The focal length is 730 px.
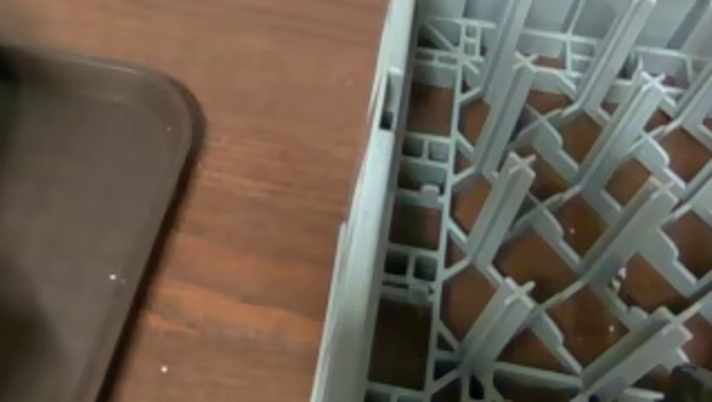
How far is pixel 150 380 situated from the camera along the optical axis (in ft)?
1.059

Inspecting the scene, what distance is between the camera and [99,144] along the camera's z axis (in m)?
0.381

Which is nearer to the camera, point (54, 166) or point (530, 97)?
point (54, 166)

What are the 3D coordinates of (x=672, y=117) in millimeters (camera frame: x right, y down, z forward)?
(171, -46, 409)

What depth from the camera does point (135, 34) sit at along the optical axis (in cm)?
42.5

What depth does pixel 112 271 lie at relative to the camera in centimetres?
34.5

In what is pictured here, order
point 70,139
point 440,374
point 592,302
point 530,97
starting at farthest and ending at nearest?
point 530,97 → point 70,139 → point 592,302 → point 440,374

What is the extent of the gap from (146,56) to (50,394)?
0.201 m

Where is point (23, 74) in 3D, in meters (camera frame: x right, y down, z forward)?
(-0.192, -0.073, 0.398)

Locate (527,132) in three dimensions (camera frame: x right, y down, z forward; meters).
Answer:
(0.088, -0.036, 0.384)

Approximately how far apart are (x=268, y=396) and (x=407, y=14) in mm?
179

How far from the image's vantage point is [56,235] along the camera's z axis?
1.154 ft

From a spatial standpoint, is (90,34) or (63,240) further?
(90,34)

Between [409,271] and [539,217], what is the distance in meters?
0.071

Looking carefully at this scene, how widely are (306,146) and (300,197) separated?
0.106 ft

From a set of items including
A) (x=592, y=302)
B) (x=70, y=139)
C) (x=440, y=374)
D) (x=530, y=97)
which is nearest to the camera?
(x=440, y=374)

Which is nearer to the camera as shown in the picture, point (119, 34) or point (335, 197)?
point (335, 197)

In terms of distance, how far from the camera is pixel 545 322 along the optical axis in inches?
13.04

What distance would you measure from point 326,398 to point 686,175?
0.257 metres

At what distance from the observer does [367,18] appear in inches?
17.59

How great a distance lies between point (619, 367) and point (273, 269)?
0.519ft

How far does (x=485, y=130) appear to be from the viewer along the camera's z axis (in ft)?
1.200

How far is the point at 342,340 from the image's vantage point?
0.237 meters
